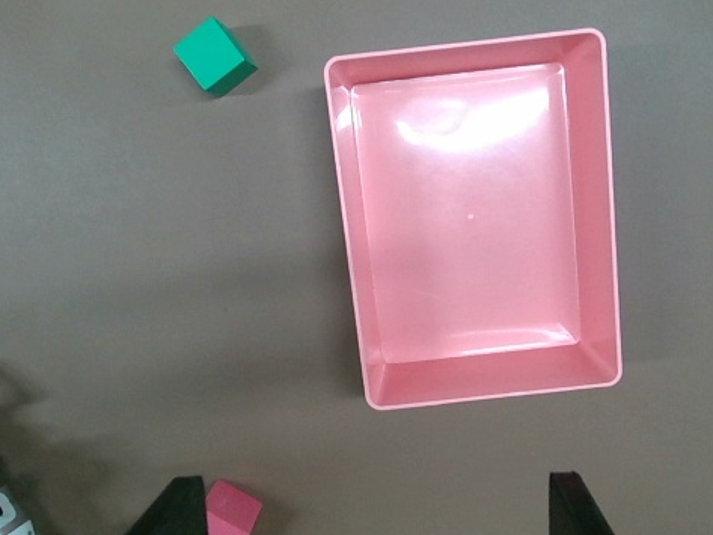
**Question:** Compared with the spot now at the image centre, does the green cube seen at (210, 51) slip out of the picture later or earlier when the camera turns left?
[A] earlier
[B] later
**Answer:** B

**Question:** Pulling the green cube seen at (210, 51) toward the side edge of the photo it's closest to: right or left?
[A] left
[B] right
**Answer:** A

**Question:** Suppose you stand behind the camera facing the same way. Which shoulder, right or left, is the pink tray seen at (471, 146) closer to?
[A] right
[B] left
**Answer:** A

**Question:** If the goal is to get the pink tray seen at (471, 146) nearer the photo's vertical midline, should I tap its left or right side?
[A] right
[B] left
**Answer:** A

